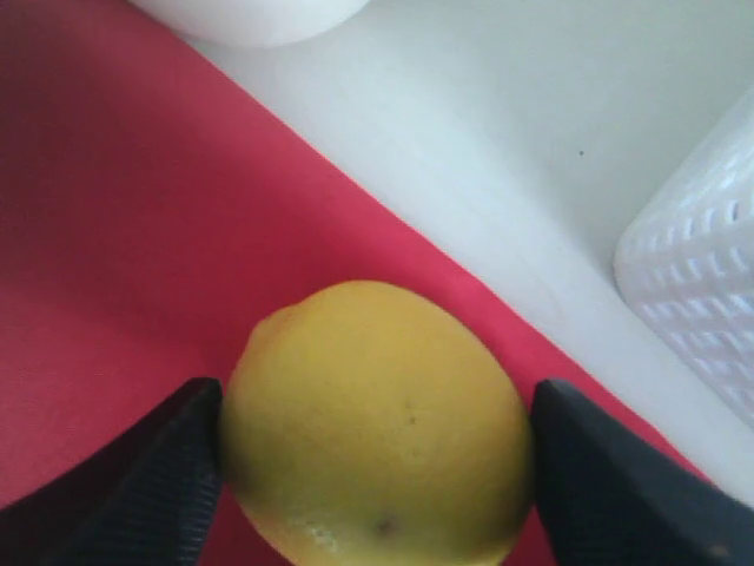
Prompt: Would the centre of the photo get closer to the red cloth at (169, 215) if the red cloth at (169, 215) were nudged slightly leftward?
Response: No.

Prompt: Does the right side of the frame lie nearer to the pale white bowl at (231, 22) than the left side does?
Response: No.

